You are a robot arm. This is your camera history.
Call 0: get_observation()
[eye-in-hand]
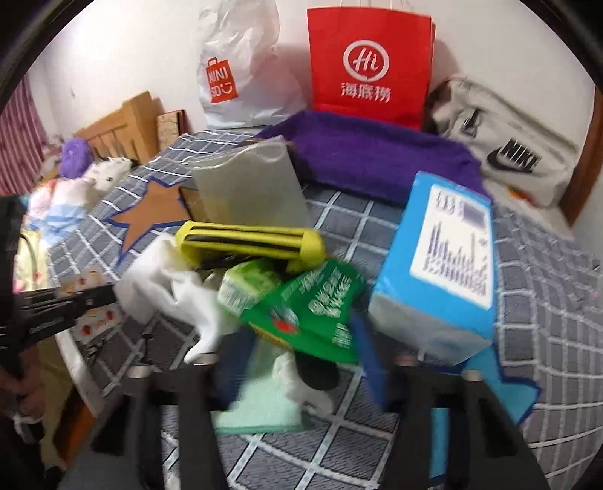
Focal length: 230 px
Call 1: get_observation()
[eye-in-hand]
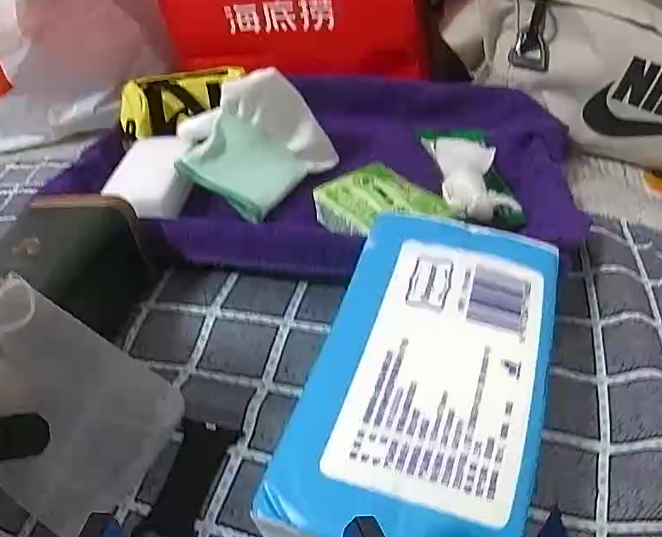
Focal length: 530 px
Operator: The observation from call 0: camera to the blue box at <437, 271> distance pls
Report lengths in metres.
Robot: Somewhere near 0.131 m.
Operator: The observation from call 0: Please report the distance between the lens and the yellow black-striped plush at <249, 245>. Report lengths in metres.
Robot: Roughly 0.136 m.
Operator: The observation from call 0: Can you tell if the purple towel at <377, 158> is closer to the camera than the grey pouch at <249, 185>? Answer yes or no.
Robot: no
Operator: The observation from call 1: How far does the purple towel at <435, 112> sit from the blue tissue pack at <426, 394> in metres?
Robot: Roughly 0.300 m in a straight line.
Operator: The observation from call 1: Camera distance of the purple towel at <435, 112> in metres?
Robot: About 0.415 m from the camera.
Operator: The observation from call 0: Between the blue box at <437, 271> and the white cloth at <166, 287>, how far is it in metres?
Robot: About 0.183 m.
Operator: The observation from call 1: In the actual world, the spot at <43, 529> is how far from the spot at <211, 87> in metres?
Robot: 0.359 m or so.
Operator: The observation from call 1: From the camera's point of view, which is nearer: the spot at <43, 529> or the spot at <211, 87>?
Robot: It's the spot at <43, 529>.
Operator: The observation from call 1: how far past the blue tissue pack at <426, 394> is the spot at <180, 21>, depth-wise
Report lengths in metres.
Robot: The spot at <180, 21> is farther by 0.264 m.
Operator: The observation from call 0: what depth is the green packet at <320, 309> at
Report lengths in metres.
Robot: 0.123 m.
